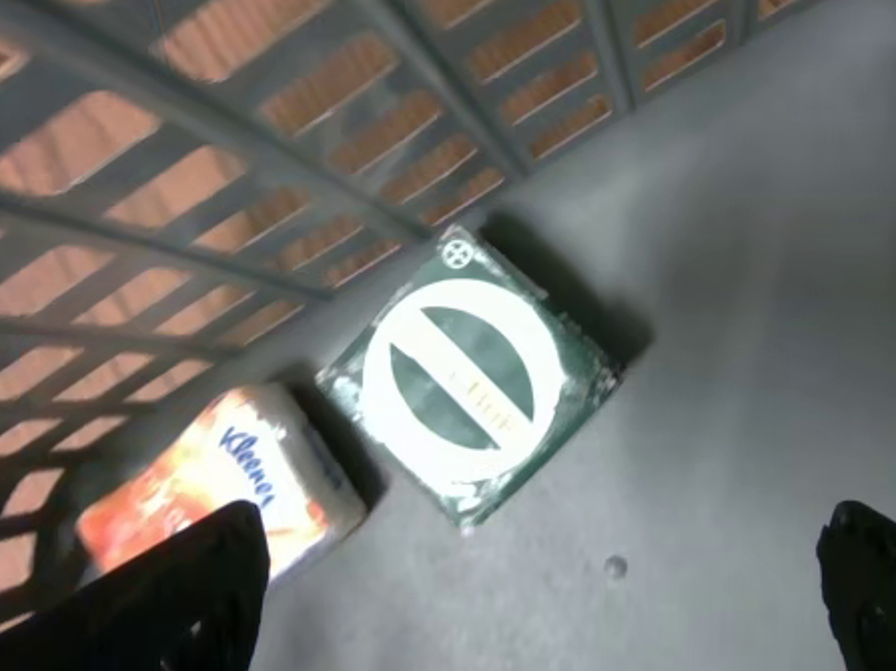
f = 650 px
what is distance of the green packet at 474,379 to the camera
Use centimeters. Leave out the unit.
18.1
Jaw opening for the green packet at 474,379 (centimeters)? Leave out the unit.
6.1
